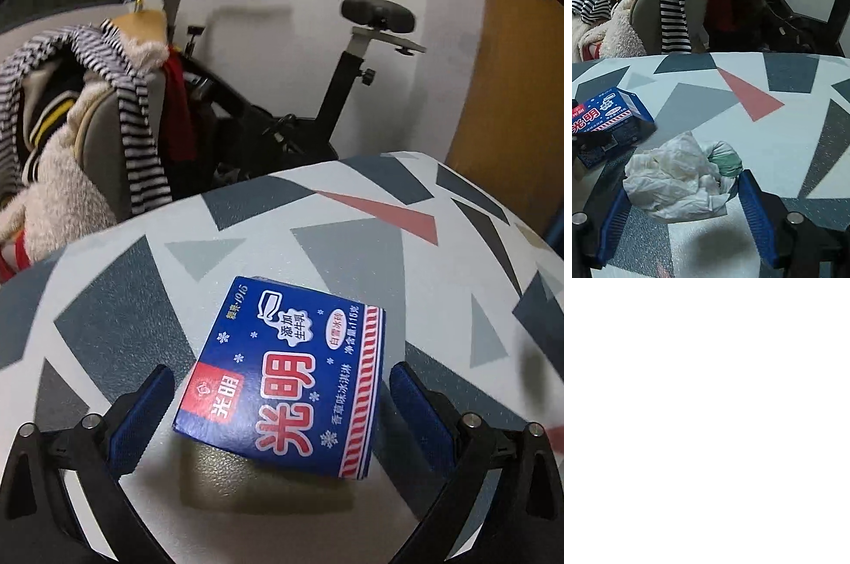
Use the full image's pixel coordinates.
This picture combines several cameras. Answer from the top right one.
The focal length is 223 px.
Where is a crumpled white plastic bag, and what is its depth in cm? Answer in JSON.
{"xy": [680, 178], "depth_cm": 10.2}
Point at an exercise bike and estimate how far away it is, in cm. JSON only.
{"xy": [843, 0], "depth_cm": 49.2}
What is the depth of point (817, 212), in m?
0.164
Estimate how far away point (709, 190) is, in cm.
10.2
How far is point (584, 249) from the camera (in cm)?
6.4
